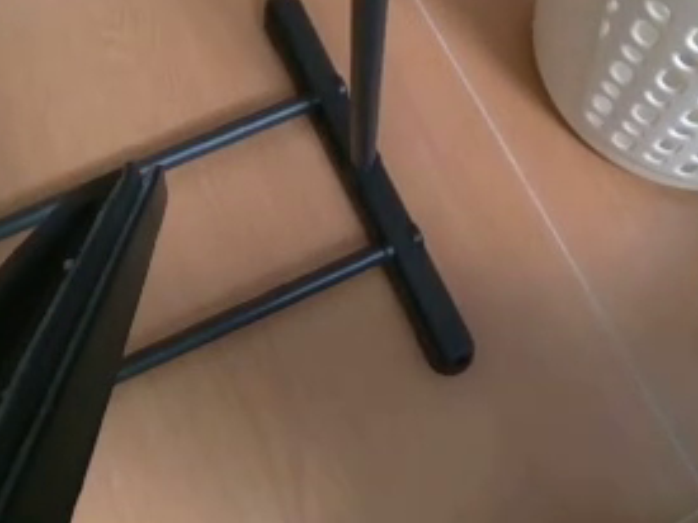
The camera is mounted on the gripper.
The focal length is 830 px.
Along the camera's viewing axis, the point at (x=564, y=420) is 71.9 centimeters out.
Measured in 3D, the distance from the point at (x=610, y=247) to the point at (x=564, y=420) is 16.7 centimeters.
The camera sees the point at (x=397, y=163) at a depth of 78.9 centimeters.
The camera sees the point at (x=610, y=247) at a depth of 76.3 centimeters.
